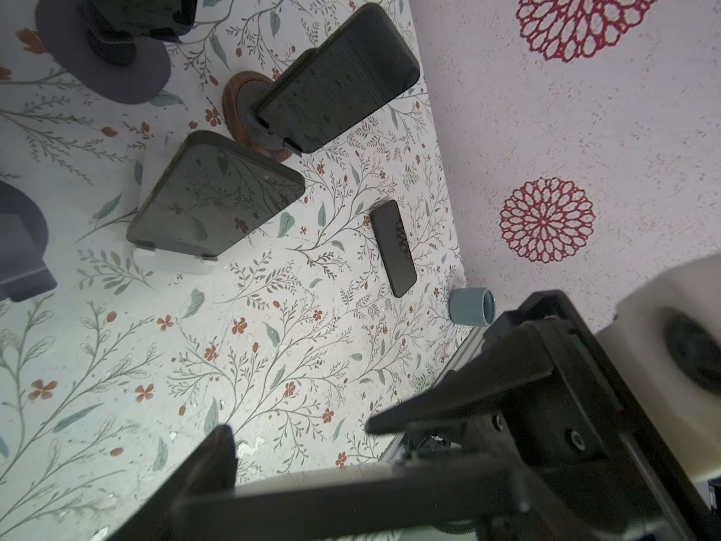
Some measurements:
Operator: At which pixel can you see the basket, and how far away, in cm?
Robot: I can't spot any basket.
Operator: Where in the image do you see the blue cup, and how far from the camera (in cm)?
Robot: 468,307, 62.6 cm
